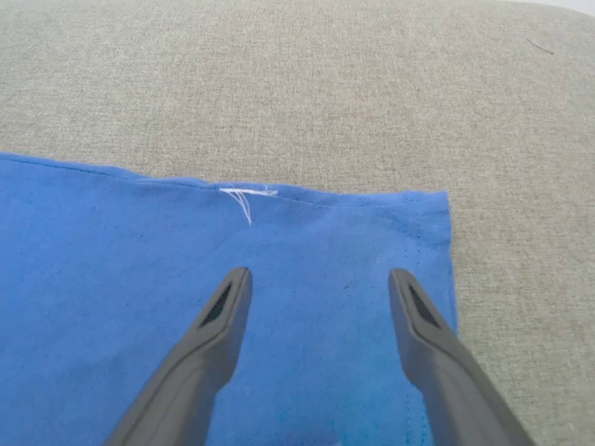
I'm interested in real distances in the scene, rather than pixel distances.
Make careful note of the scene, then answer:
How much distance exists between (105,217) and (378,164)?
0.13 metres

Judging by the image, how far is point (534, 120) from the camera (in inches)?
8.01

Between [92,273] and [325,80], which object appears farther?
[325,80]

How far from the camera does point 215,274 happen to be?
14.8 centimetres

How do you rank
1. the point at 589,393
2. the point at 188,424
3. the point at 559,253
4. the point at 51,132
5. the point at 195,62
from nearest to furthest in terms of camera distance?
the point at 188,424 < the point at 589,393 < the point at 559,253 < the point at 51,132 < the point at 195,62

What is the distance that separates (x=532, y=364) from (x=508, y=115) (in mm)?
144

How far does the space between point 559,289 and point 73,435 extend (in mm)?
197

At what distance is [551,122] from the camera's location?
0.20 metres

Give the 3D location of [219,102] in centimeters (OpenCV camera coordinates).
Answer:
(-4.4, -6.7, 20.5)

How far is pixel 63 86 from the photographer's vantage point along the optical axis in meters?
0.21

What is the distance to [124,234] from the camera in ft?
0.52

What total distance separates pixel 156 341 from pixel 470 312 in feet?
0.41

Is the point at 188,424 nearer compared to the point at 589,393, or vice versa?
the point at 188,424

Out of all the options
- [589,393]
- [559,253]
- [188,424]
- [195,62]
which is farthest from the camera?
[195,62]

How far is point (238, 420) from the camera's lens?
0.402 feet

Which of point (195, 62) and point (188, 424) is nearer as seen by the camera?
point (188, 424)

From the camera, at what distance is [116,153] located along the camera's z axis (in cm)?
18.3

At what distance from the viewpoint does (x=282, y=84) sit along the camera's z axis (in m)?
0.21

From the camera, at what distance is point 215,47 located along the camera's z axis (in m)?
0.24

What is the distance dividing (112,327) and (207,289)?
0.04 m

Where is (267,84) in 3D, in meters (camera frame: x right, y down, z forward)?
(-0.018, -0.082, 0.214)

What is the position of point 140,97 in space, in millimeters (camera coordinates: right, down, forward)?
(-87, -70, 206)

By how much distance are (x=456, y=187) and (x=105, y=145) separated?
6.97 inches
